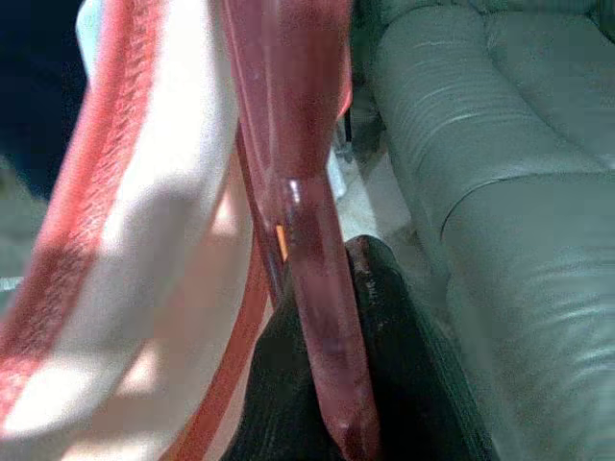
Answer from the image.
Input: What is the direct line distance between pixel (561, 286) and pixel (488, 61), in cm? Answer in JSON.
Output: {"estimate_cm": 53.5}
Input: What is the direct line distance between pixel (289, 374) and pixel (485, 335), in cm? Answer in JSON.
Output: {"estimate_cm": 55.5}
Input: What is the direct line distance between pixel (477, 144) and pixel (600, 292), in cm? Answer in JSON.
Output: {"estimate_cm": 27.8}
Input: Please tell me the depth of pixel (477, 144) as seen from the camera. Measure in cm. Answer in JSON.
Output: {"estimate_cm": 61.7}
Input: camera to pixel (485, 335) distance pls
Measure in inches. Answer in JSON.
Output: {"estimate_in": 21.2}
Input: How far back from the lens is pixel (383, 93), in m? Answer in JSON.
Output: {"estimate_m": 0.848}
